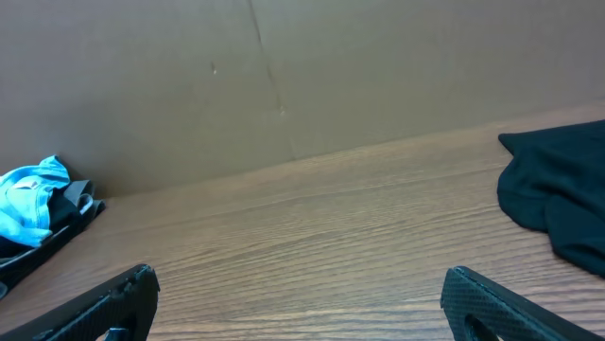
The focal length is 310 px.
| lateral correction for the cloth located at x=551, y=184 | 28.7 cm to the right |
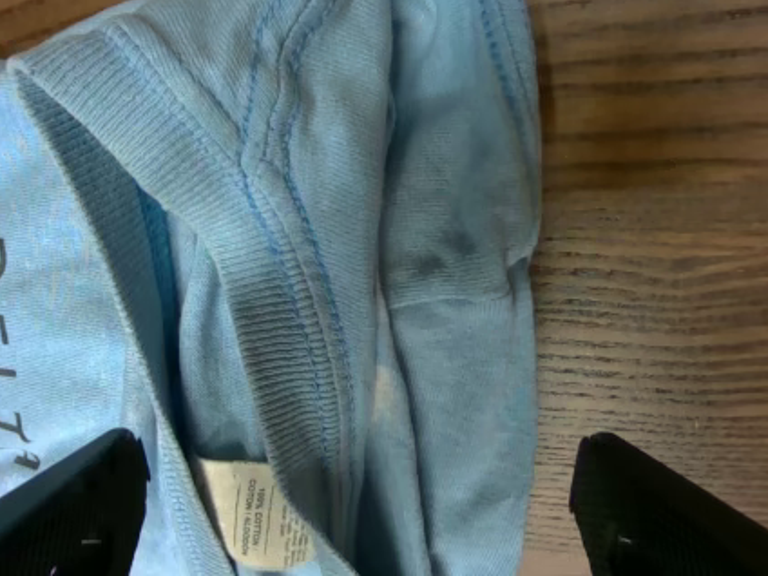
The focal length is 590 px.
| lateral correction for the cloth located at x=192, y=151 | 2.7 cm to the left |
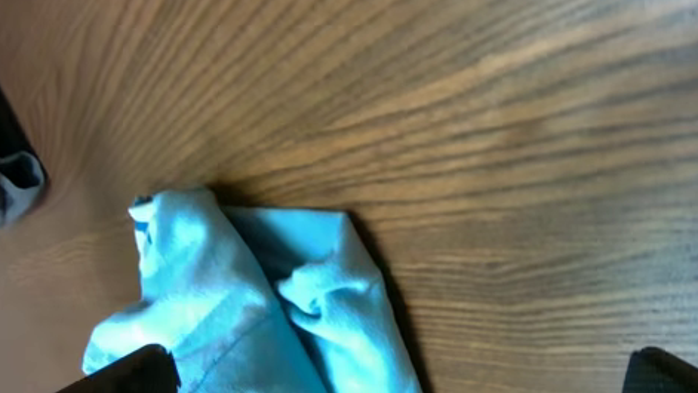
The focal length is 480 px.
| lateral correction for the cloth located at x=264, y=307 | 6.3 cm to the left |
